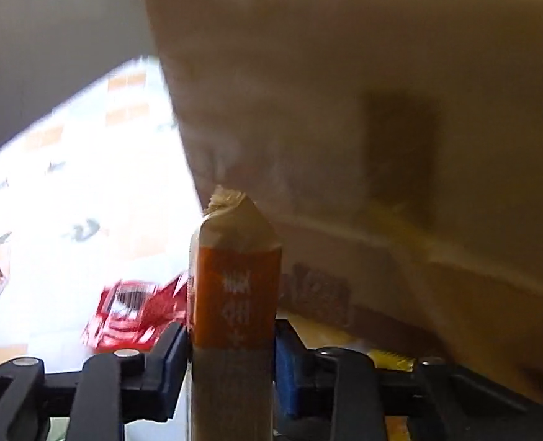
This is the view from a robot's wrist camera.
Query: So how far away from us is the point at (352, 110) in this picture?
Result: 15.5 cm
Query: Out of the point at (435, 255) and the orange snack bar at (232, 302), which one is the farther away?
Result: The point at (435, 255)
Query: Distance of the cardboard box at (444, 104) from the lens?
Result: 13.3 cm
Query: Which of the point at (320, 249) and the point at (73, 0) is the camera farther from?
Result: The point at (73, 0)
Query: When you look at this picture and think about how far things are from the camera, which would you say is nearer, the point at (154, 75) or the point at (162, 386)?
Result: The point at (162, 386)
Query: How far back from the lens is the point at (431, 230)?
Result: 16.9 cm
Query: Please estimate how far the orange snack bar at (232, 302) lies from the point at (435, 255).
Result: 9.8 cm
